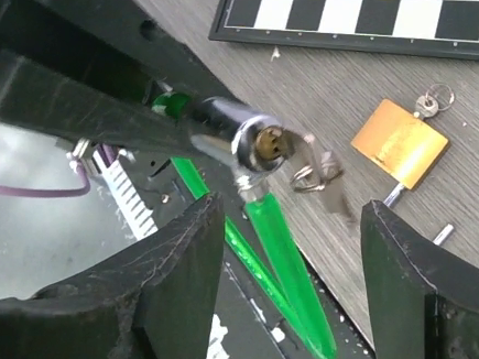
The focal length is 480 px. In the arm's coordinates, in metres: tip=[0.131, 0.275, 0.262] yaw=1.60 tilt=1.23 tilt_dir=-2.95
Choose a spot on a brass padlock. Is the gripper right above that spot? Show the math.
Brass padlock: at (396, 140)
Spot straight below the gripper: (432, 265)
Gap right in the image ≈ -0.017 m
Gap up in the image ≈ 0.098 m
Image right, in the arm's axes = (cos(yaw), sin(yaw)) = (cos(1.60), sin(1.60)) = (-0.029, 1.000)
Image up, in the arm's axes = (-sin(yaw), cos(yaw)) = (-1.000, -0.029)
Move = gap right × image right + gap up × image up = -0.017 × (-0.029, 1.000) + 0.098 × (-1.000, -0.029) = (-0.098, -0.020) m
New position = tip + move = (0.131, 0.275) + (-0.098, -0.020) = (0.033, 0.255) m
Length of the move = √((-0.098)² + (-0.020)²) = 0.100 m
Lined up (within 0.02 m)? 0.100 ≥ 0.02, so no
